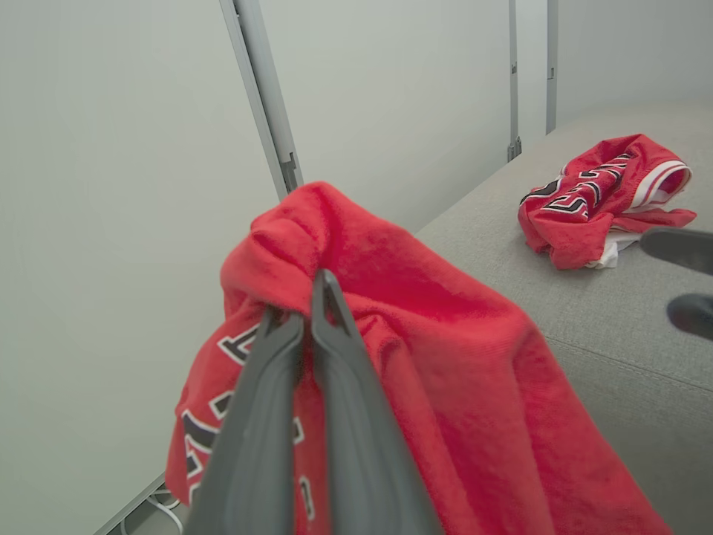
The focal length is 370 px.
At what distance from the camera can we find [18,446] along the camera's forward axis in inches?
17.74

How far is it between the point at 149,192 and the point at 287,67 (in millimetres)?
353

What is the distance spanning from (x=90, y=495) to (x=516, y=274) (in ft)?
2.388

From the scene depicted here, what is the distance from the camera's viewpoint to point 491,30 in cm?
118.8

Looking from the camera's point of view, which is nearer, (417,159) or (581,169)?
(581,169)

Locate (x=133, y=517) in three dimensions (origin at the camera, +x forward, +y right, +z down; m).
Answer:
(0.630, -0.413, 0.468)

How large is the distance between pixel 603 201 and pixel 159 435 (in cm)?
76.0

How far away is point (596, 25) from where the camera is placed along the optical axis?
1115 mm

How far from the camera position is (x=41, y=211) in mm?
425

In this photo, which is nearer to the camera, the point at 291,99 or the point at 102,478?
the point at 102,478

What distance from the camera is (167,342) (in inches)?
23.37

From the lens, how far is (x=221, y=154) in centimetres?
60.2

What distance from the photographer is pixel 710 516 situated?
32.8 centimetres

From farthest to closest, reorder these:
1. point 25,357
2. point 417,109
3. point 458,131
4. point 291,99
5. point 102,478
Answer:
1. point 458,131
2. point 417,109
3. point 291,99
4. point 102,478
5. point 25,357

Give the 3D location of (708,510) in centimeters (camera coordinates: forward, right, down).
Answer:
(32.7, 30.7, 21.1)

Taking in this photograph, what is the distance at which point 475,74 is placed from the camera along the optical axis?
1.177 metres

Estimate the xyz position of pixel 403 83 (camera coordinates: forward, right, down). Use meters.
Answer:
(0.924, 0.121, -0.472)

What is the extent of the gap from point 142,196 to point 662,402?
66.0 cm

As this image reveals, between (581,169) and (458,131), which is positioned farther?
(458,131)

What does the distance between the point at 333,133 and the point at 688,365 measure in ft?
2.234

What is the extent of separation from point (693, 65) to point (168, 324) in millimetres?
1422

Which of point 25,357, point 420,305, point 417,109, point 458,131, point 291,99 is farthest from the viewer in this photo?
point 458,131

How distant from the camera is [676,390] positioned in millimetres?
330
